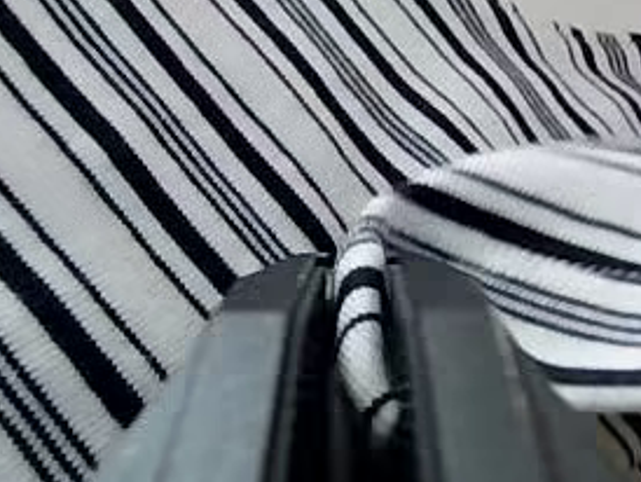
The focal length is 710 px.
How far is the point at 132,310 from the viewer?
0.294 ft

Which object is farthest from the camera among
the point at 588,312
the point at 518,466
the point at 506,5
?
the point at 506,5

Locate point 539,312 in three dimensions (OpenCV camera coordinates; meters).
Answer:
(0.030, 0.010, 0.097)

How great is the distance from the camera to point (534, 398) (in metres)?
0.07

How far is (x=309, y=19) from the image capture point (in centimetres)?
12.5

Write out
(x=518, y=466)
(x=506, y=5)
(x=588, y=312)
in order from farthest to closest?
(x=506, y=5) → (x=588, y=312) → (x=518, y=466)

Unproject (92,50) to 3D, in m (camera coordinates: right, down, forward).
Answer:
(-0.033, -0.028, 0.105)

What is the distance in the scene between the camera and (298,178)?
0.11m

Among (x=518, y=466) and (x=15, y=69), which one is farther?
(x=15, y=69)

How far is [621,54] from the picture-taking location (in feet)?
0.52

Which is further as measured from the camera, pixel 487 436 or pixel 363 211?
pixel 363 211

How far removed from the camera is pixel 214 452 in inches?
2.71

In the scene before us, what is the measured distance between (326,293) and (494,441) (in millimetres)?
40

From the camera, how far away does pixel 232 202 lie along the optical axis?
102 mm

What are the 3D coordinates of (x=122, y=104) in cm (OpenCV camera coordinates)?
(-2.8, -1.9, 10.2)

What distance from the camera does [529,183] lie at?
0.351 ft

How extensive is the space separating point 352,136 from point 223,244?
31 mm

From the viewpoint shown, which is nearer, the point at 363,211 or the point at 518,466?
the point at 518,466

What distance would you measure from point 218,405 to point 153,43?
61mm

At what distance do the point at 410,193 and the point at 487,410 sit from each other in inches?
1.96

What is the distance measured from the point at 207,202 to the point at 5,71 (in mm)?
31

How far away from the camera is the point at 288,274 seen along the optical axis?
9.7 centimetres

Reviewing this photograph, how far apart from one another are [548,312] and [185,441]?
0.05 m
